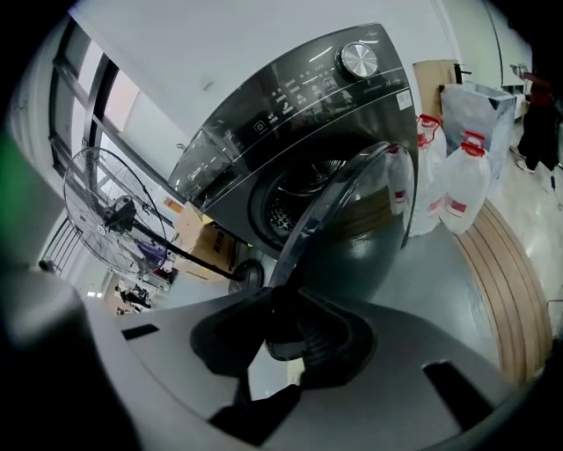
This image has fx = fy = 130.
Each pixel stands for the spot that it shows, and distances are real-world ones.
the spot at (237, 156) to the spot at (243, 177) dist - 49 mm
depth at the spot at (230, 230) - 422 mm
the spot at (254, 206) to the spot at (181, 118) straight line - 1017 mm
the spot at (181, 118) camera distance - 658 mm
camera-to-spot at (276, 107) distance - 173 mm
depth reading for the spot at (254, 206) - 339 mm
